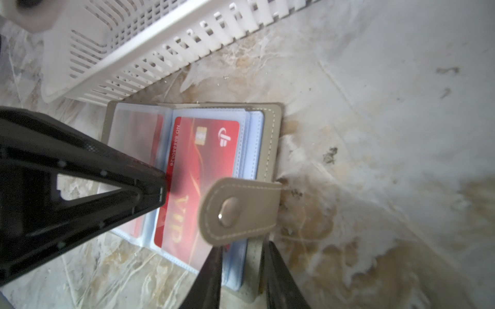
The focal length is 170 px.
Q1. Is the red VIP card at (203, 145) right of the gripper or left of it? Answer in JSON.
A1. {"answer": "left"}

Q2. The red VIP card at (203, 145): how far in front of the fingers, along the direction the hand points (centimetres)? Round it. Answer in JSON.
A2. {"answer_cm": 4}

